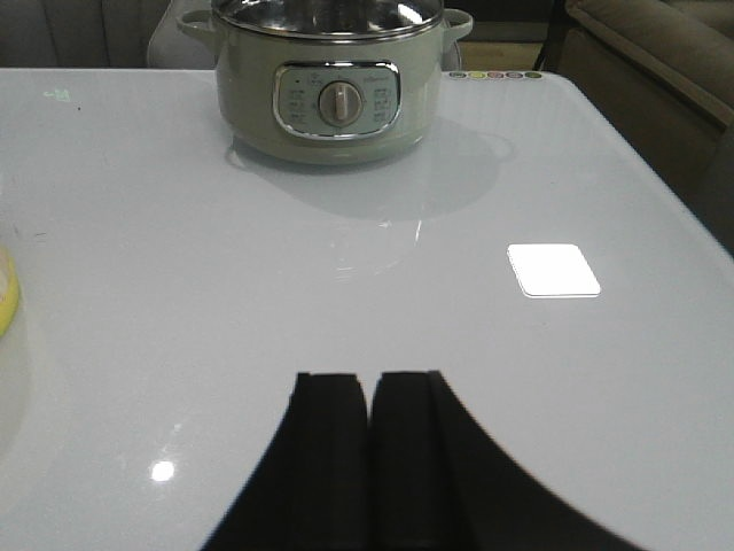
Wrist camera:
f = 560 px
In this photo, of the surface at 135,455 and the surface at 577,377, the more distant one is the surface at 577,377.
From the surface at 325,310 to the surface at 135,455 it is sixteen centimetres.
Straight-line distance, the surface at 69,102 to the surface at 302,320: forty-nine centimetres.
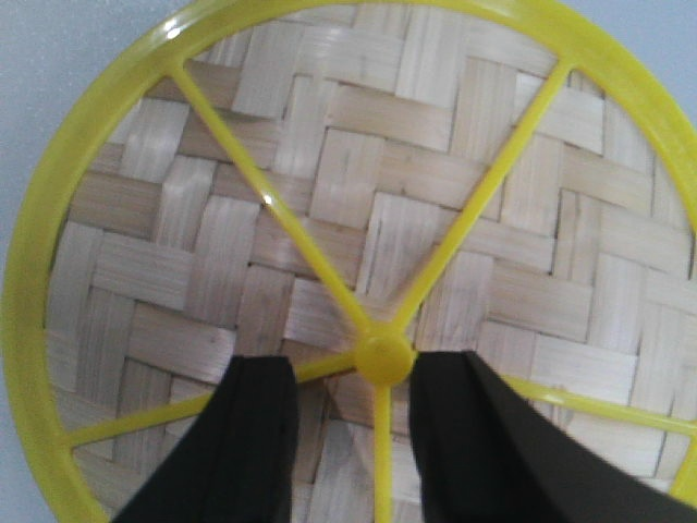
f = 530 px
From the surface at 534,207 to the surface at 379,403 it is seven centimetres.
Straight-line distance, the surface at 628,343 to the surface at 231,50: fourteen centimetres.
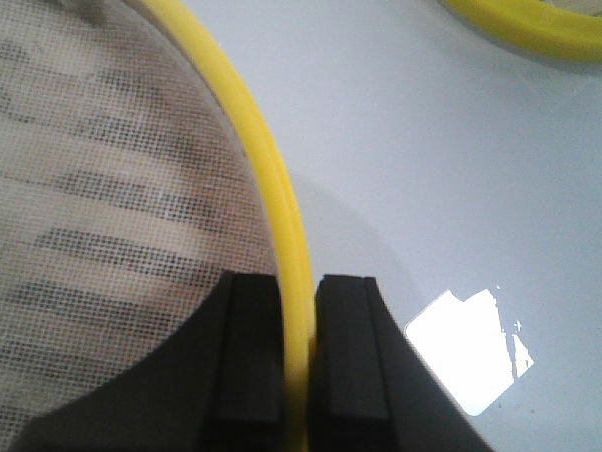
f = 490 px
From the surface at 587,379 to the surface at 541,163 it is ten centimetres.
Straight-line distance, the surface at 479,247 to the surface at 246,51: fifteen centimetres.
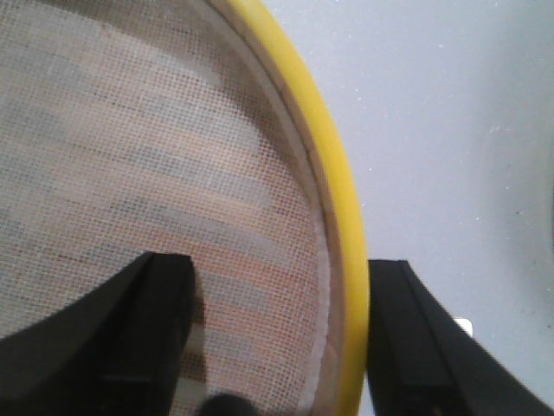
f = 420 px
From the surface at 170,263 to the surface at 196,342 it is four centimetres.
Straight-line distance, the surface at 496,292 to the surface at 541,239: three centimetres.
